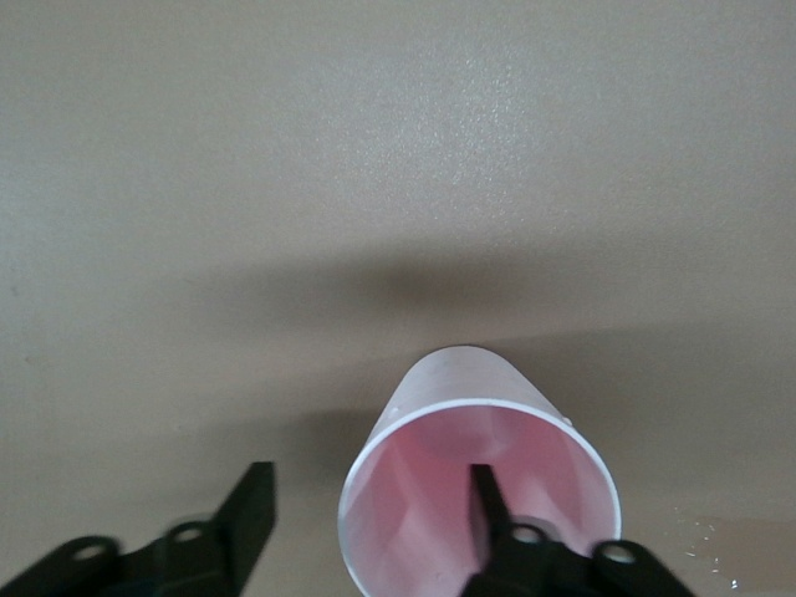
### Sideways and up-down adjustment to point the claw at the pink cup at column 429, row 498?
right: 2.1 cm; down: 1.4 cm

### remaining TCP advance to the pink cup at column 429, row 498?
1.9 cm

